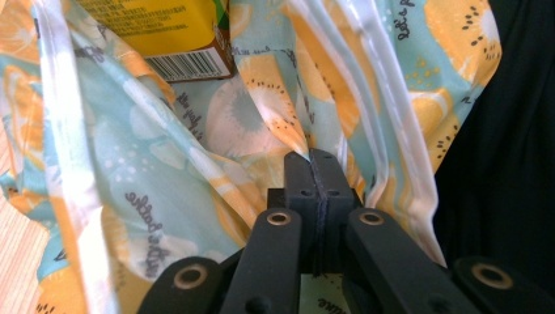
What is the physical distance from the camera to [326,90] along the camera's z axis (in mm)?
95

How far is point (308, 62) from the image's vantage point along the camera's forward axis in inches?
4.28

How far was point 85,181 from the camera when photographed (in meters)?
0.081

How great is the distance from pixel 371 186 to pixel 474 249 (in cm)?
11.4

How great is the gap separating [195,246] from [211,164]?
0.087 ft

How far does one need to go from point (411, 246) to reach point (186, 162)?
7.1 centimetres

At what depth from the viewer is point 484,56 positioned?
0.109 m

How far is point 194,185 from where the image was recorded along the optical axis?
9.4 cm

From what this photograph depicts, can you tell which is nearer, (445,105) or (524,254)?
(445,105)

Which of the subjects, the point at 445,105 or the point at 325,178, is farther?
the point at 445,105

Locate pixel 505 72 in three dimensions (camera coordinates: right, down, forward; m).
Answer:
(0.146, -0.054, 0.181)

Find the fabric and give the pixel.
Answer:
(249, 118)

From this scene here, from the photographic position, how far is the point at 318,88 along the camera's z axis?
0.096m

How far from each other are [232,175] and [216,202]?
0.038ft

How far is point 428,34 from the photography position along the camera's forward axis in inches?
4.40

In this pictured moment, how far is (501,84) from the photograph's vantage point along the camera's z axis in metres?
0.180

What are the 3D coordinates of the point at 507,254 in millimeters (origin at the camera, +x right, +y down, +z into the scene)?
(123, 52, 151)
